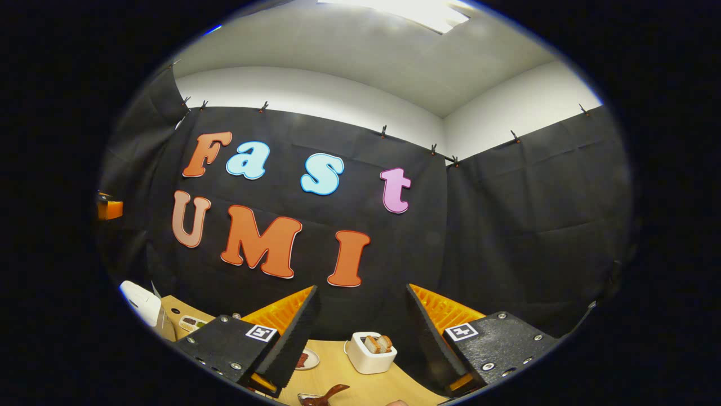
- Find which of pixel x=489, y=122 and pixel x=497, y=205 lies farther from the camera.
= pixel x=489, y=122
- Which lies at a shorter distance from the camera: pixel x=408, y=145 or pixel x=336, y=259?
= pixel x=336, y=259
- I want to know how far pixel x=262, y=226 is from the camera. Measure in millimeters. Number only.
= 703
